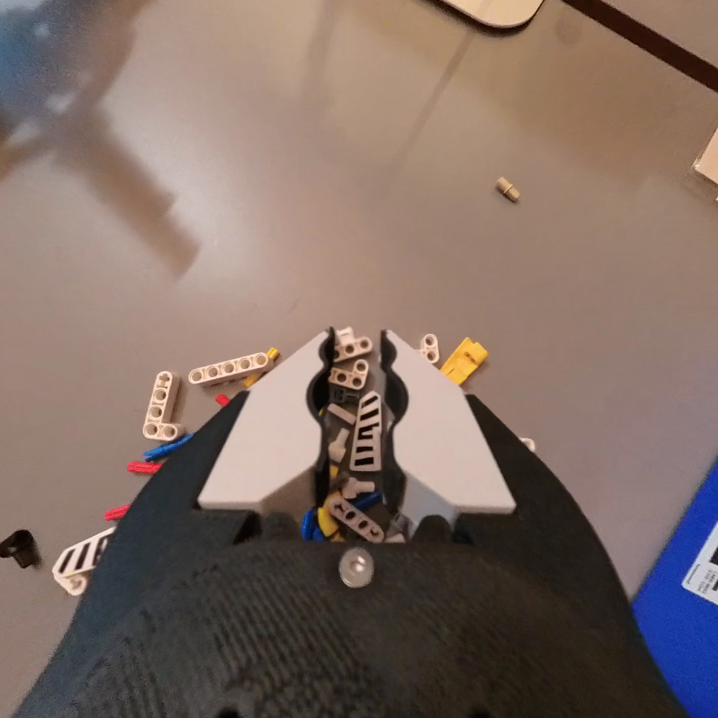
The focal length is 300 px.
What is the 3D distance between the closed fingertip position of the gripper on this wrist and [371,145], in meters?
0.118

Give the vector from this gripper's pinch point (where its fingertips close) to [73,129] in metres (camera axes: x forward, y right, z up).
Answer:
(0.016, -0.160, 0.114)

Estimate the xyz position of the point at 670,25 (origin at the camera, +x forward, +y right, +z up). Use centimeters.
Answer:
(21.4, 22.2, 23.8)

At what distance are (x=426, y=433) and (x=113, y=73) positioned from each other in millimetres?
265

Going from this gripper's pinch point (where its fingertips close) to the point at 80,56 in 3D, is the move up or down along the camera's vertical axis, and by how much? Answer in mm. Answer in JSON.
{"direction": "up", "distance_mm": 163}

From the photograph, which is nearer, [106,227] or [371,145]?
[106,227]

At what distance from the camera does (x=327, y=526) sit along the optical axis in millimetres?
138

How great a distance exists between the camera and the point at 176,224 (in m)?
0.165

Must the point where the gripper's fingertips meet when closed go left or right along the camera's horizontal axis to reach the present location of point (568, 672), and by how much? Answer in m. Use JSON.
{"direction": "right", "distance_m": 0.028}

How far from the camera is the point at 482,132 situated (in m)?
0.189

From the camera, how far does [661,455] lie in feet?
0.534

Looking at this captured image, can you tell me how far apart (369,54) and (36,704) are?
289 mm

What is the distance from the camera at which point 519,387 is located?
16.4 centimetres

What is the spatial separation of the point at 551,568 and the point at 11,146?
293 millimetres

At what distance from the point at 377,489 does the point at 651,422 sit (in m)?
0.155

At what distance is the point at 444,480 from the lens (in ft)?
0.223

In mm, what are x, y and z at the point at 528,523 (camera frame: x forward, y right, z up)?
(60, 34, -33)

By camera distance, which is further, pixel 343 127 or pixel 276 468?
pixel 343 127

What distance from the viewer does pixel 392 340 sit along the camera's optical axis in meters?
0.121

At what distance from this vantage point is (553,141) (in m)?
0.192

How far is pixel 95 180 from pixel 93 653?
214 millimetres

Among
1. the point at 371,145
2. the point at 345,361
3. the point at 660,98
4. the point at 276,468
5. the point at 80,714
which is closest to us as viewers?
the point at 80,714

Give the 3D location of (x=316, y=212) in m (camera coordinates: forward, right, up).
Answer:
(0.172, -0.024, 0.084)

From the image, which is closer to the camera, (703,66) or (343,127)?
(343,127)

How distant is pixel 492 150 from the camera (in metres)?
0.188

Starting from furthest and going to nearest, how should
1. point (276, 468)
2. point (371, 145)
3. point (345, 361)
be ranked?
point (371, 145) → point (345, 361) → point (276, 468)

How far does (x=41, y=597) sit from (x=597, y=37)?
451 mm
